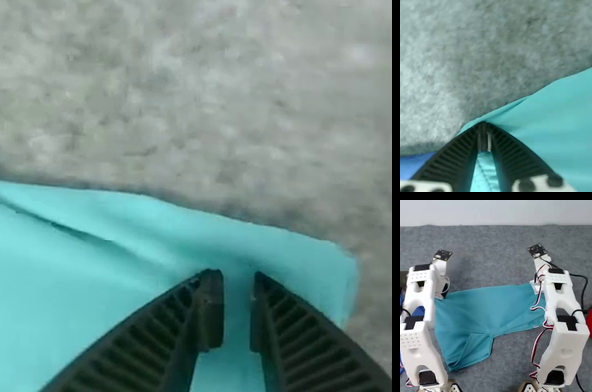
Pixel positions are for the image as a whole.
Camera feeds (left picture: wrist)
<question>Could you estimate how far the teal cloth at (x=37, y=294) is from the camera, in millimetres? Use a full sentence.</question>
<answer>The teal cloth at (x=37, y=294) is at a depth of 123 millimetres.</answer>
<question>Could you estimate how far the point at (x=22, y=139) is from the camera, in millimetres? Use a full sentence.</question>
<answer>The point at (x=22, y=139) is at a depth of 121 millimetres.</answer>
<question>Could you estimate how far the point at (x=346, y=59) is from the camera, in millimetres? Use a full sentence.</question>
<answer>The point at (x=346, y=59) is at a depth of 120 millimetres.</answer>
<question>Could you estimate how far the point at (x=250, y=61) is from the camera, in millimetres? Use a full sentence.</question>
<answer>The point at (x=250, y=61) is at a depth of 119 millimetres.</answer>
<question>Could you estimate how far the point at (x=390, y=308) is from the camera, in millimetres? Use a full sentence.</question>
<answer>The point at (x=390, y=308) is at a depth of 127 millimetres.</answer>
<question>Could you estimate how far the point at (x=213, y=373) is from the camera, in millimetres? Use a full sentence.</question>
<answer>The point at (x=213, y=373) is at a depth of 125 millimetres.</answer>
